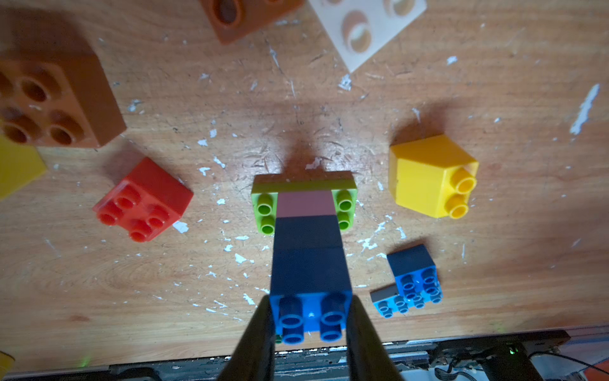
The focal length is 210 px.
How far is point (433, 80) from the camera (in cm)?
10.4
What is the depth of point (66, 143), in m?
0.086
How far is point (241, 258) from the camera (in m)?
0.170
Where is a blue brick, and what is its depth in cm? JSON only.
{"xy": [314, 232], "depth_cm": 10.0}
